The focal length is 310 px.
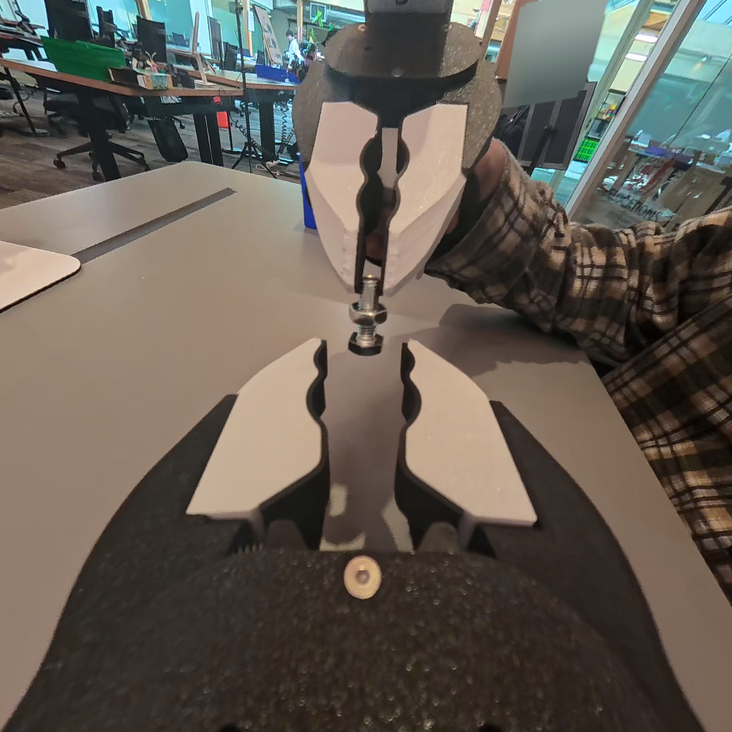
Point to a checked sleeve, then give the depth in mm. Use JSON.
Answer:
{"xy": [574, 285], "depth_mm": 312}

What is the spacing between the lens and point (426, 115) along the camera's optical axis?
0.430 feet

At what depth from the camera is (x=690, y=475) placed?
0.259m

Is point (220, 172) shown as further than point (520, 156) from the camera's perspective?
No

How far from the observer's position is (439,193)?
0.116 metres

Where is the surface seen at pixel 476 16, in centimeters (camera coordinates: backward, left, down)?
(-465.9, -168.0, -530.1)

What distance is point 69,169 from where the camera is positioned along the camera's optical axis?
8.436 ft

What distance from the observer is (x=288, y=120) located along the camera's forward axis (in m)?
4.333

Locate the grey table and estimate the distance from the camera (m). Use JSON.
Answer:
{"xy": [158, 317], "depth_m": 0.293}

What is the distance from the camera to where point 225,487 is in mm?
66

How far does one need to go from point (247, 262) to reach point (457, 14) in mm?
6982

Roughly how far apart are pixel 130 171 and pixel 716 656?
12.846 ft

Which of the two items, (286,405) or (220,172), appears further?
(220,172)

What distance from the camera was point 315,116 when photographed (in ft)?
0.445

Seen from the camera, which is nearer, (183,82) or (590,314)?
(590,314)

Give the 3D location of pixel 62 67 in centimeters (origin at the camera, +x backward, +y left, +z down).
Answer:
(-161.6, 159.6, -157.0)

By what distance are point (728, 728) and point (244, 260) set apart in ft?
1.691

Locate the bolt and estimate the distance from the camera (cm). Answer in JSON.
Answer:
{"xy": [366, 317], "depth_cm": 11.6}

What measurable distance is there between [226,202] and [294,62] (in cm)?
467.0

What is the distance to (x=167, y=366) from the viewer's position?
0.250 meters
